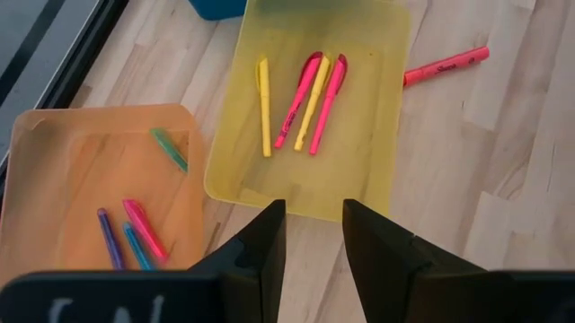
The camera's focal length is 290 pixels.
From what the wrist cam shows, up or down to be dead-on the yellow bin at (377, 54)? up
Looking at this frame, should the TCP go left to align with the yellow marker at (265, 108)? True or false? True
Check whether the orange bin at (54, 170) sits less than 20 cm away from the jaw tips. True or false? False
to reach the yellow bin at (377, 54) do the jaws go right? True or false? True
Going 25 cm along the direction the fingers point: short of the yellow bin at (377, 54) still? True or false? True
How far does the yellow marker at (265, 108) lie from the point of view of this shot? Answer in centimetres. Just the number. 36.6
